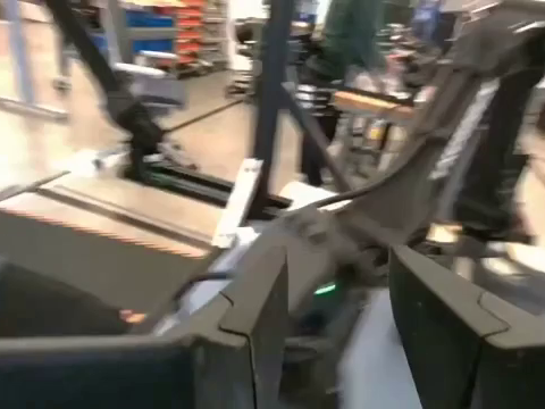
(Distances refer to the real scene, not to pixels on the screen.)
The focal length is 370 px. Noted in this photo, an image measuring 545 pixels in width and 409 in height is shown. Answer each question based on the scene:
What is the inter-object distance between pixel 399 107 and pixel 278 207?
1.35m

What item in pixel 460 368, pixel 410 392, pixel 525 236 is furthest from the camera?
pixel 525 236

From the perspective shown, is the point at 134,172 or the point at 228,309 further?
the point at 134,172

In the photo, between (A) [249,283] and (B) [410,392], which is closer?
(A) [249,283]

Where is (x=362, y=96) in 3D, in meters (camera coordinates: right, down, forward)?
(0.466, -0.558, 1.878)

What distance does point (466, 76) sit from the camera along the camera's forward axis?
28.2 centimetres

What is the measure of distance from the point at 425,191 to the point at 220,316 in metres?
0.25

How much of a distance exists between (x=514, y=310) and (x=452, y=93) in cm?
26.5

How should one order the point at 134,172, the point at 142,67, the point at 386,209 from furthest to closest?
1. the point at 142,67
2. the point at 134,172
3. the point at 386,209

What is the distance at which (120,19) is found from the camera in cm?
242.5

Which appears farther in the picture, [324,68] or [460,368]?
[324,68]

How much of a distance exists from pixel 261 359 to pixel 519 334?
45 millimetres

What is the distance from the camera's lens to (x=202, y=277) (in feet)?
1.62

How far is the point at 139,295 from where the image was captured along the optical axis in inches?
63.73

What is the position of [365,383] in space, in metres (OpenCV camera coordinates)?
(0.098, 0.189, 0.385)

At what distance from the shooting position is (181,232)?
2.08 m

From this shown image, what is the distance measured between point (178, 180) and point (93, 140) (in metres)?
2.65

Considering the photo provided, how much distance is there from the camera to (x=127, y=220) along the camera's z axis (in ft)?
6.93

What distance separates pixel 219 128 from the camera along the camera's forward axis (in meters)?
3.60

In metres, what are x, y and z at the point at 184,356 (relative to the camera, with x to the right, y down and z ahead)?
(-0.008, 0.015, 0.036)

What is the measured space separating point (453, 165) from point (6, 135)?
338.7 centimetres

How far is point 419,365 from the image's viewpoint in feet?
0.27

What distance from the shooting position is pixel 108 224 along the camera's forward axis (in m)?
2.05
